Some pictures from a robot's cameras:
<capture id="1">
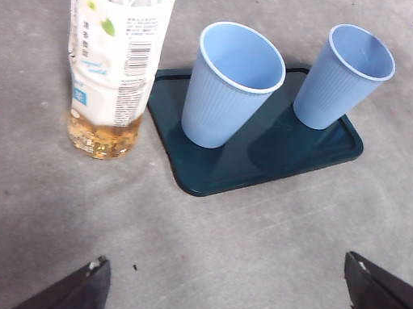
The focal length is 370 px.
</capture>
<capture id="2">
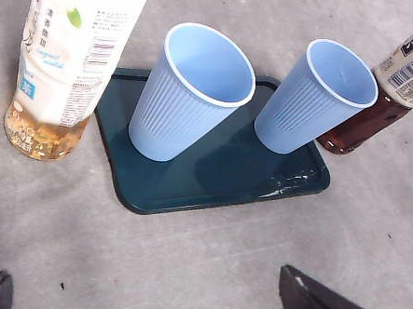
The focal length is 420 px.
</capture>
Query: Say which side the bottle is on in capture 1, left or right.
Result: Left
